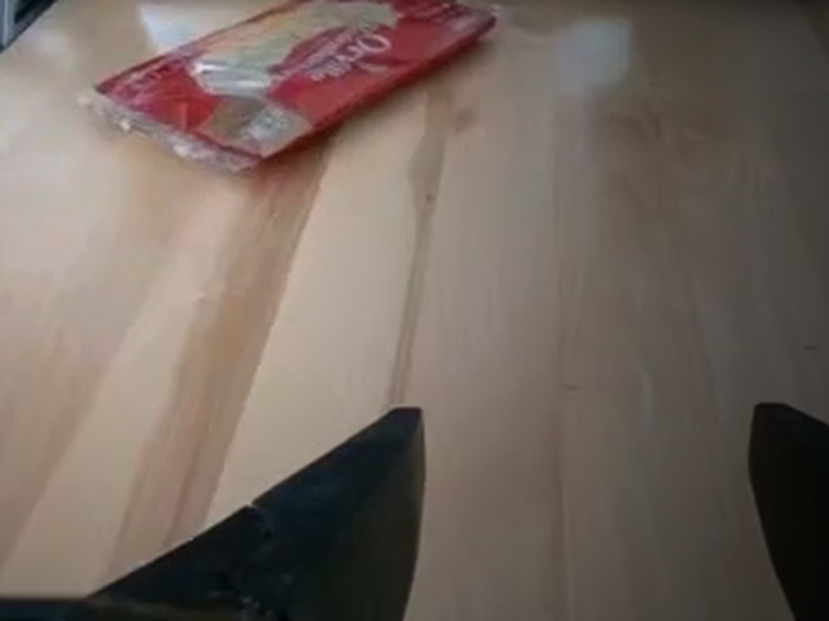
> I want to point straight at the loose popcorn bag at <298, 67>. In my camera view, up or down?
Up
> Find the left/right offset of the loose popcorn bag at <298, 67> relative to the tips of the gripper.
Left by 10.3 centimetres
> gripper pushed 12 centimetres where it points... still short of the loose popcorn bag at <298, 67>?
Yep
